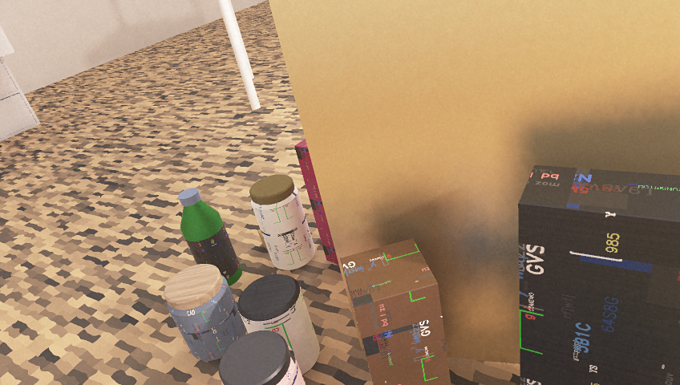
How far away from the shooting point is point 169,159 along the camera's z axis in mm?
1251

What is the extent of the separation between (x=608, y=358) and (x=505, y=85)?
0.225m

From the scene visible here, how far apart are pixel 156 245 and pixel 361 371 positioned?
519 mm

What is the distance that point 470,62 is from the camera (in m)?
0.350

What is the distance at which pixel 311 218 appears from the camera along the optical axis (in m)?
0.851

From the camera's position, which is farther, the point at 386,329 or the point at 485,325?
the point at 485,325

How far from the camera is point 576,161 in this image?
14.52 inches

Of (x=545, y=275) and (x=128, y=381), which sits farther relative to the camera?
(x=128, y=381)

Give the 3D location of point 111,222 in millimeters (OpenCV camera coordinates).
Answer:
(-495, 65, 1002)

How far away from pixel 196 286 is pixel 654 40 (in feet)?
1.696

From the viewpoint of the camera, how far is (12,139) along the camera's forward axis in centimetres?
175.3

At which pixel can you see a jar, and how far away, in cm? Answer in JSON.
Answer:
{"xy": [204, 310], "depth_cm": 56.1}

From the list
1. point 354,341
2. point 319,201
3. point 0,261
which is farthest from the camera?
point 0,261

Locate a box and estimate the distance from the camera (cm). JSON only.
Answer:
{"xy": [398, 315], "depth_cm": 39.1}

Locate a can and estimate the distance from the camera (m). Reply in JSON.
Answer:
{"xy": [281, 315], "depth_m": 0.502}

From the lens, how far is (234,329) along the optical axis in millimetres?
601

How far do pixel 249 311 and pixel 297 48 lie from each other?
0.289m

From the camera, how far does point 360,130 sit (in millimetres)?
407

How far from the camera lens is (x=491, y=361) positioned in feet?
1.707

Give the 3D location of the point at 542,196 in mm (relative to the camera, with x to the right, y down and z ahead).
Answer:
(142, 3, 323)
